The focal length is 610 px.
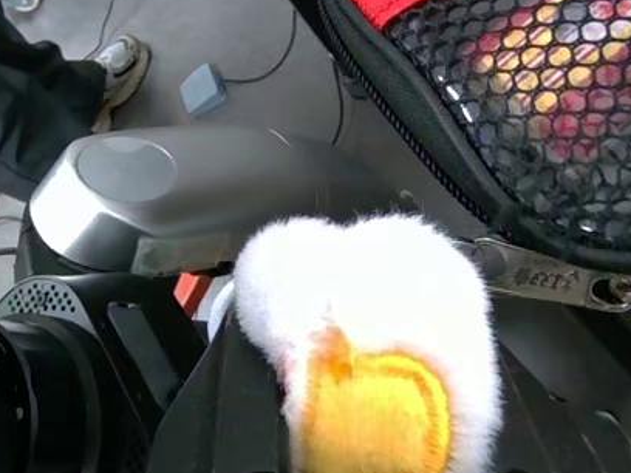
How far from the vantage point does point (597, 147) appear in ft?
0.434

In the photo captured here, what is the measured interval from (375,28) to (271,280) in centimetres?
10.2

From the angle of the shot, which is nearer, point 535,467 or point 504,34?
point 535,467

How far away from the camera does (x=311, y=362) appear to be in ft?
0.215

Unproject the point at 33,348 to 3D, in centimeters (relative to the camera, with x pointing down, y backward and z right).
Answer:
(3.1, -16.4, -7.8)

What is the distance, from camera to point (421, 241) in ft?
0.236

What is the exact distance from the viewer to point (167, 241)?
32.6cm

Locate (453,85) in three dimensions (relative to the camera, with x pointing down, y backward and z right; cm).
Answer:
(-3.5, -14.3, 3.2)

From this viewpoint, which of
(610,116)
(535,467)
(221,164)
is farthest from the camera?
(221,164)

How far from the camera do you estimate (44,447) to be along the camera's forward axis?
15.3 cm

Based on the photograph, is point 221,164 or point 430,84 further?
point 221,164

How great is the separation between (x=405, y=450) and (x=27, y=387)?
0.414 ft

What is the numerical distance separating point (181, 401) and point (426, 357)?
2.8 centimetres

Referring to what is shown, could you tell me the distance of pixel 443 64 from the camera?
0.475ft

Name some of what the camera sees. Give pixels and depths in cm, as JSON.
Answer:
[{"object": "white-and-yellow plush", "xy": [375, 419], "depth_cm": 6.3}]

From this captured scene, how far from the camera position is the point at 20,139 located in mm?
994

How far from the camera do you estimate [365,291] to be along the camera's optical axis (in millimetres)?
67
